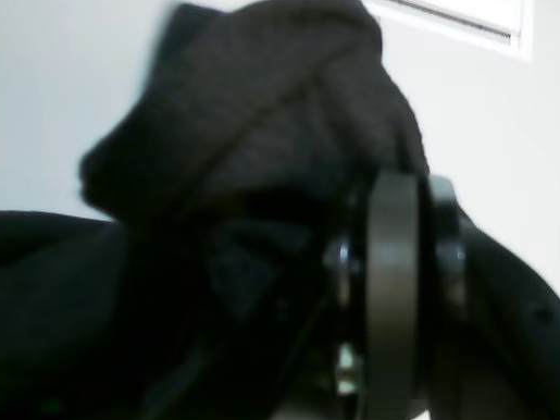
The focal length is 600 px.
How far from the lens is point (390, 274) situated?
90 millimetres

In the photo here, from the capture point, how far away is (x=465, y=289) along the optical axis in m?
0.085

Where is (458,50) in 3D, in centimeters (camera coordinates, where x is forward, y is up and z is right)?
(42.2, 11.4, 12.8)

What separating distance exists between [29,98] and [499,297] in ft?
1.154

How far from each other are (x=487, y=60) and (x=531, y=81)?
3.5 cm

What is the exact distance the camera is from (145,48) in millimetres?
402

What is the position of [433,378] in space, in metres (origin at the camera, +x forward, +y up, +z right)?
(0.089, -0.026, 0.024)

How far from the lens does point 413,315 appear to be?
0.292 feet

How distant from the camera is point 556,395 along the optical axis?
0.202 ft

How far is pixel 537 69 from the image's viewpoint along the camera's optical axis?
41.9cm

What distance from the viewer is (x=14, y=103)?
37.8cm

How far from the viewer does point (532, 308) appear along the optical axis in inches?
3.01

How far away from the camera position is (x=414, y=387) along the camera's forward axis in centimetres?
9.2

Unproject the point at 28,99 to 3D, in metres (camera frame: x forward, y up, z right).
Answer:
(0.380, 0.060, -0.136)
